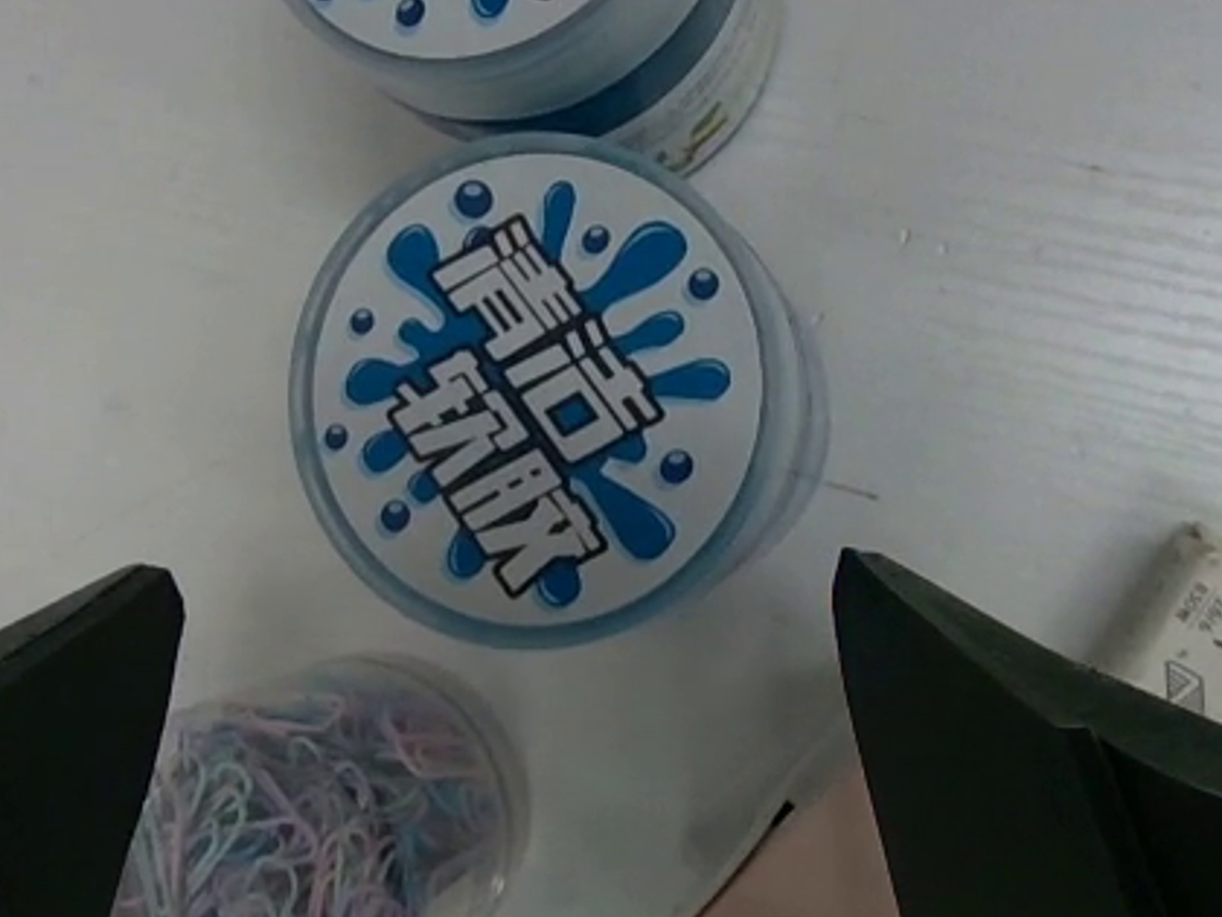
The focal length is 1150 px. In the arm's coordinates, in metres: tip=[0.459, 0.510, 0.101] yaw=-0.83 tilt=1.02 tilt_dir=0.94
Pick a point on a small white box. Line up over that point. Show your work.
Small white box: at (1220, 638)
Where the gripper would land: (504, 584)
Offset right in the image ≈ 0.092 m
Offset up in the image ≈ -0.010 m
Image right, in the arm's axes = (cos(yaw), sin(yaw)) = (cos(-0.83), sin(-0.83)) = (0.675, -0.738)
Image up, in the arm's axes = (-sin(yaw), cos(yaw)) = (0.738, 0.675)
Move = offset right · image right + offset up · image up = 0.092 · (0.675, -0.738) + (-0.010) · (0.738, 0.675) = (0.055, -0.075) m
New position = tip + move = (0.459, 0.510) + (0.055, -0.075) = (0.514, 0.435) m
Distance to move = √(0.055² + (-0.075)²) = 0.093 m
Lined up already (within 0.02 m)? 0.093 ≥ 0.02, so no
